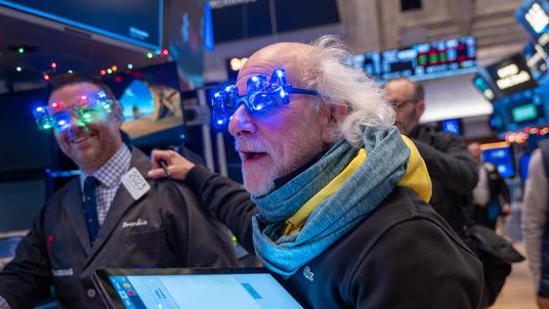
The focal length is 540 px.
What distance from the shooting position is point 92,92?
2.06m

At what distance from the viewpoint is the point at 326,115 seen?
1370mm

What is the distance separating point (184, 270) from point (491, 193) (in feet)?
20.7

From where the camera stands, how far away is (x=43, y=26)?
7.31 feet

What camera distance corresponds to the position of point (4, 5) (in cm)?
205

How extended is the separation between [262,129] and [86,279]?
0.97 meters

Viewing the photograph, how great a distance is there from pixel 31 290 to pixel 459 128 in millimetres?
9885

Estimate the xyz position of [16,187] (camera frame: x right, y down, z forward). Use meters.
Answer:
(-1.31, 0.17, 2.80)

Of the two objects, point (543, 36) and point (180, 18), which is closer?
point (180, 18)

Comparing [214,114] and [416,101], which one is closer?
[214,114]

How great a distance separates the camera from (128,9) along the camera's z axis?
2596 mm

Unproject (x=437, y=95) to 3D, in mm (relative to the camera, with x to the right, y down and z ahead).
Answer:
(3862, -1392, 12710)

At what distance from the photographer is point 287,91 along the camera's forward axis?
4.35 feet

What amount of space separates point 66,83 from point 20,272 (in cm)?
72

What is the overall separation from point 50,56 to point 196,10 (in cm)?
168

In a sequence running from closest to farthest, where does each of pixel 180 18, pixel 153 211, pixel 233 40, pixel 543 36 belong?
pixel 153 211
pixel 180 18
pixel 543 36
pixel 233 40

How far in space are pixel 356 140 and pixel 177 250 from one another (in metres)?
1.00

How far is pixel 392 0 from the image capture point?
1132cm

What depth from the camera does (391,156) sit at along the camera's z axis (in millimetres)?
1125

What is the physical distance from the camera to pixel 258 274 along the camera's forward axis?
126cm

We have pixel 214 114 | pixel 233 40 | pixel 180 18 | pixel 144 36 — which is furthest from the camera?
pixel 233 40

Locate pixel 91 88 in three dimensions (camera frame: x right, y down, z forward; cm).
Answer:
(-69, -25, 208)

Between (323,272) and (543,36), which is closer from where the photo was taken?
(323,272)
